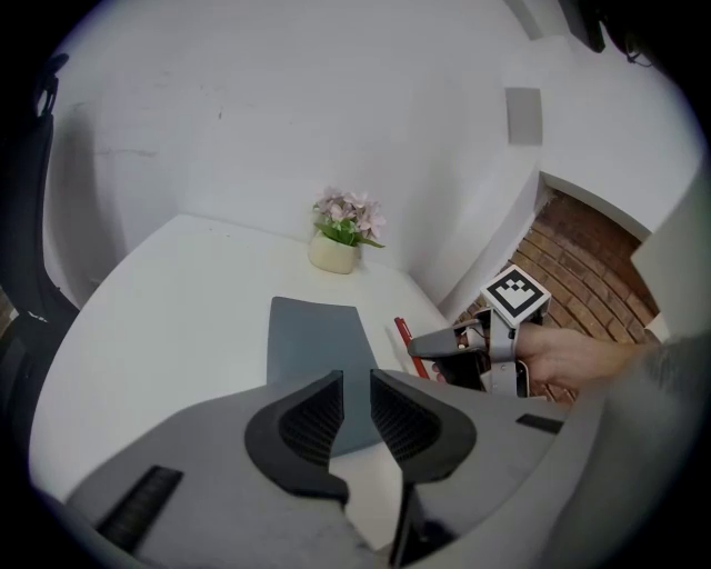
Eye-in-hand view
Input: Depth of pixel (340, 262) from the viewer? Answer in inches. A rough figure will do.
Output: 16
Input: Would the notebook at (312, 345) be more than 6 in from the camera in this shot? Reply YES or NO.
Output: YES
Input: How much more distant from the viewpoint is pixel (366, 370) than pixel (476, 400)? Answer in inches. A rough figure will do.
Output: 7
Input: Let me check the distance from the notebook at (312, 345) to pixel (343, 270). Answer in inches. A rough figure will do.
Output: 9
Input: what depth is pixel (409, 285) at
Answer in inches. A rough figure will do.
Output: 24
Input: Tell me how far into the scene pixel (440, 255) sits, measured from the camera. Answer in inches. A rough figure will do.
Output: 27
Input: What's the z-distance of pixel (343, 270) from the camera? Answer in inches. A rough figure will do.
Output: 17
